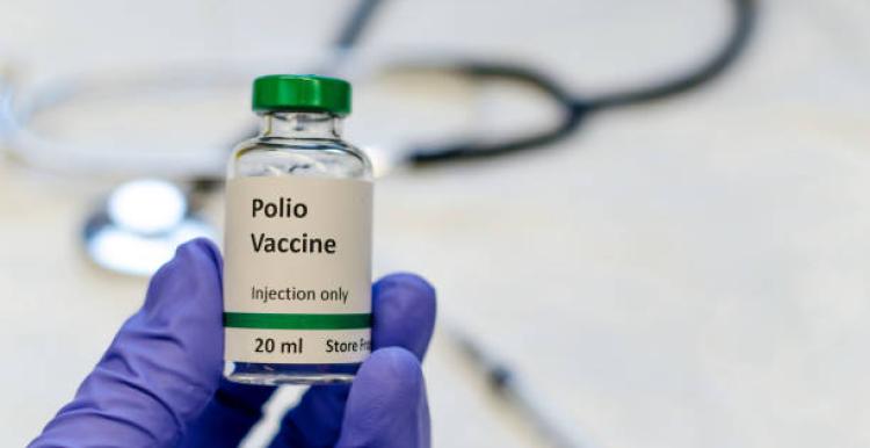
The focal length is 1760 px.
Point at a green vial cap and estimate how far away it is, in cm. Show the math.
Pixel: (302, 94)
Edge pixels: (254, 92), (349, 95)
Apparent size = √((349 − 254)² + (95 − 92)²) = 95 px
Physical size ≈ 2.0 cm
Distance from the camera = focal length × physical size / apparent size = 1760 × 2.0 / 95 = 37.1 cm
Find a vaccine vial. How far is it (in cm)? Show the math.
Pixel: (298, 239)
Edge pixels: (291, 383), (303, 77)
Apparent size = √((303 − 291)² + (383 − 77)²) = 306 px
Physical size ≈ 6.3 cm
Distance from the camera = focal length × physical size / apparent size = 1760 × 6.3 / 306 = 36.2 cm
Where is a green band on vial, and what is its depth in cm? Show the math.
Pixel: (296, 320)
Edge pixels: (224, 320), (370, 322)
Apparent size = √((370 − 224)² + (322 − 320)²) = 146 px
Physical size ≈ 3.0 cm
Distance from the camera = focal length × physical size / apparent size = 1760 × 3.0 / 146 = 36.2 cm
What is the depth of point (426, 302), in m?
0.407
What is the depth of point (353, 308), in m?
0.365
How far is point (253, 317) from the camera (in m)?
0.359
